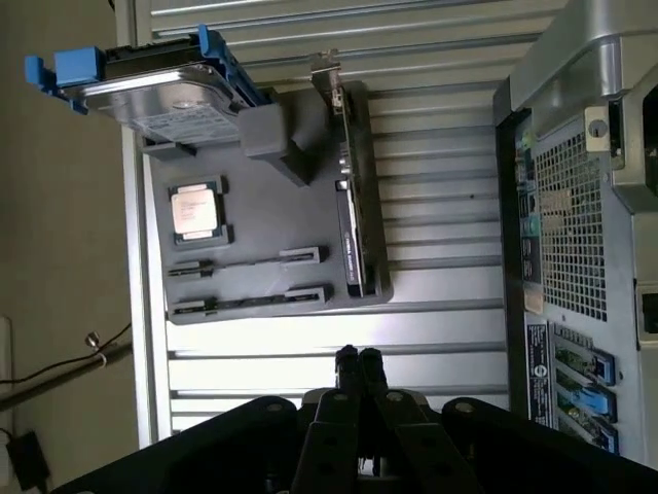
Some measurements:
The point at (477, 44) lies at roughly fourteen inches from the camera.
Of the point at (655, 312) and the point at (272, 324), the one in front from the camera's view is the point at (655, 312).
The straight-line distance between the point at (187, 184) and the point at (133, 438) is fifty inches.
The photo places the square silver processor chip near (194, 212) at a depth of fifteen inches.
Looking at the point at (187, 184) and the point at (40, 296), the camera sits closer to the point at (187, 184).
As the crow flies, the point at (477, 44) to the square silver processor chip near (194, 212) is twelve inches.
